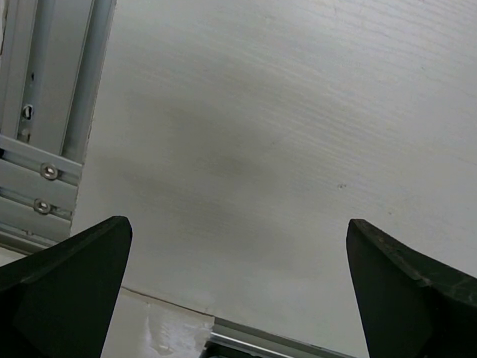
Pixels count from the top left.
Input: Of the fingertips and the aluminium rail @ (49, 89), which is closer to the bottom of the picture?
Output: the fingertips
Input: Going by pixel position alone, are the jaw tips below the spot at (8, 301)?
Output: no
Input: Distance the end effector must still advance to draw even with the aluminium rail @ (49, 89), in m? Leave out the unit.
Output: 0.114
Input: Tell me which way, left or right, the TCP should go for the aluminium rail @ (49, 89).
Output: left
